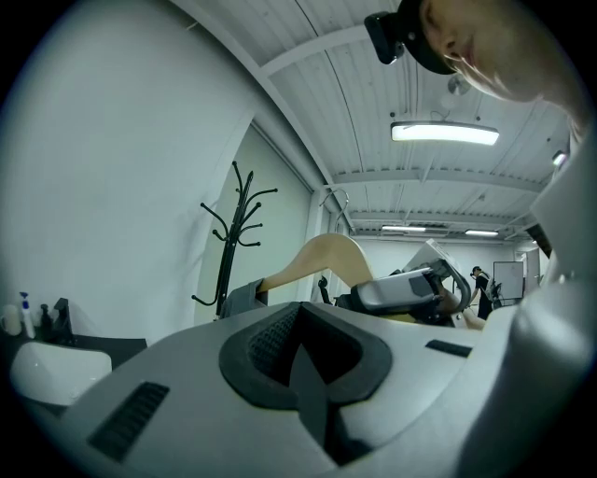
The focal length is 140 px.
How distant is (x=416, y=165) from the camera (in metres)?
1.607

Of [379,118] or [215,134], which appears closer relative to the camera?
[215,134]

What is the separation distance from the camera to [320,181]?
7.331 feet

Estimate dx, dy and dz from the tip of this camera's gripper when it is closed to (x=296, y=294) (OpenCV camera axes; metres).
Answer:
(-0.052, 0.836, 1.967)

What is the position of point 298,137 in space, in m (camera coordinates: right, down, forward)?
(-0.012, -1.225, 1.526)

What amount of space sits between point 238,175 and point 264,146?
992mm

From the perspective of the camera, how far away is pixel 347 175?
7.232 ft

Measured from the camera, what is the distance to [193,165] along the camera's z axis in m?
0.652

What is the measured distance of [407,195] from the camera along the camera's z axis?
7.854 feet

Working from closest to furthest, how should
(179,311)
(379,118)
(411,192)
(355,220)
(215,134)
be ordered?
(179,311)
(215,134)
(379,118)
(411,192)
(355,220)

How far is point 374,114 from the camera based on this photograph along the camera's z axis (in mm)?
1107

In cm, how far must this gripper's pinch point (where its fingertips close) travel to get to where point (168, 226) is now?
82.9

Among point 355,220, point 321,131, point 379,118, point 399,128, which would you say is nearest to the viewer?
point 399,128

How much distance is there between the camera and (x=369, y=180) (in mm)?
2005

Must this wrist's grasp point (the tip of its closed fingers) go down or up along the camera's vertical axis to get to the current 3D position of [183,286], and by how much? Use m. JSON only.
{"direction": "down", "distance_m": 0.223}

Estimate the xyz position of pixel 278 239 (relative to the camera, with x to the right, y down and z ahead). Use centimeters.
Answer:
(-24.3, 3.0, 164.9)

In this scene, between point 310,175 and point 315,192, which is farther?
point 315,192

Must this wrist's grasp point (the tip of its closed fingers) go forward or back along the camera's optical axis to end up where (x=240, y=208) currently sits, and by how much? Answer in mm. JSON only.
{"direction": "forward", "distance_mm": 561}

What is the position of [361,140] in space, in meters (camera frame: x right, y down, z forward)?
(0.797, -1.234, 1.507)

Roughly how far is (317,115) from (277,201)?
1.100m

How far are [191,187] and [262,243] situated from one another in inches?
33.89

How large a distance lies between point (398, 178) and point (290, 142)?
1664 mm

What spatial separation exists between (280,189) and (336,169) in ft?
3.816

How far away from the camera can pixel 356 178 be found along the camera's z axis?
83.38 inches

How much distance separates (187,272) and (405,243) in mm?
5353

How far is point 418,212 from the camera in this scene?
9.509 feet

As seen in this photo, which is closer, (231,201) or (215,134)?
(215,134)
